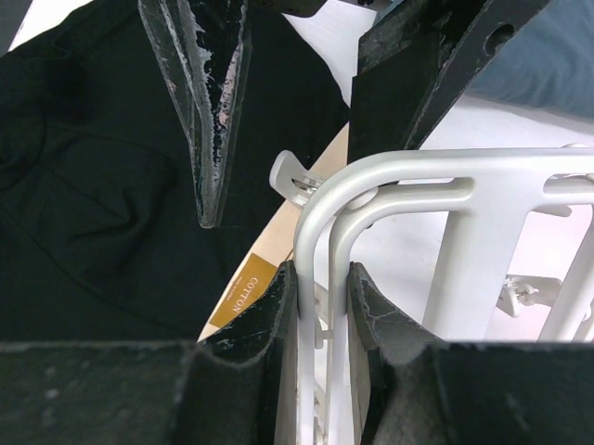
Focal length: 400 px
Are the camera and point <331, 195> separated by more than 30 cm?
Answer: No
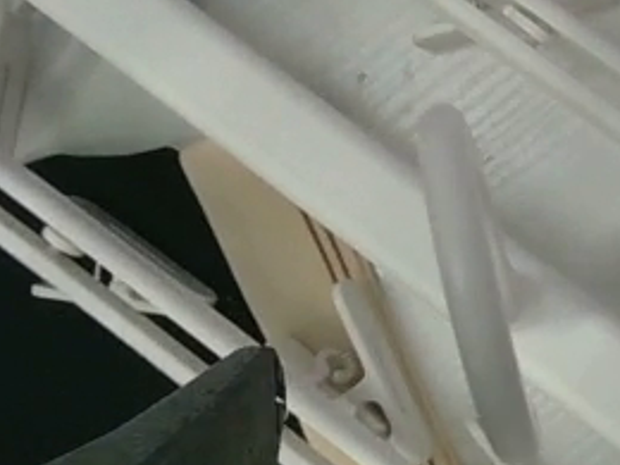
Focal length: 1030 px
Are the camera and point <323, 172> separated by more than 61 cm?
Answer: No
